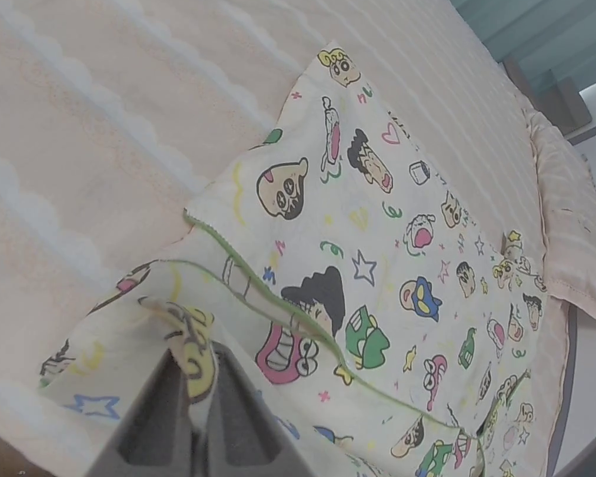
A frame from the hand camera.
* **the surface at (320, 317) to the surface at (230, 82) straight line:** 173 millimeters
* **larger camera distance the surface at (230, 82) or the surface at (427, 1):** the surface at (427, 1)
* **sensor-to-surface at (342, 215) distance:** 242 millimeters
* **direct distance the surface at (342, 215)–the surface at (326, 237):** 28 millimeters
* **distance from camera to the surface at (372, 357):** 220 millimeters
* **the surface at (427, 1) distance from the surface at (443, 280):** 774 millimeters
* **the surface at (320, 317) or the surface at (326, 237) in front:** the surface at (320, 317)
